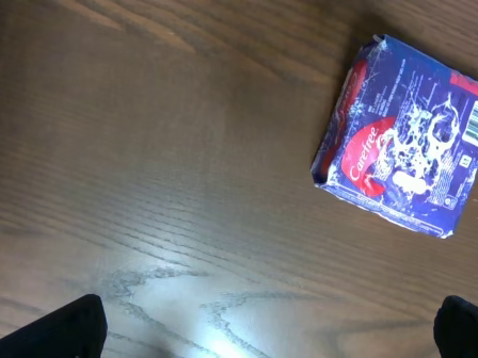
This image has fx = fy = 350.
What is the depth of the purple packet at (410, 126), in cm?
26.6
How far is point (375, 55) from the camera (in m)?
0.253
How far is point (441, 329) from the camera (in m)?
0.092
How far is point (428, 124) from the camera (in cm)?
25.7
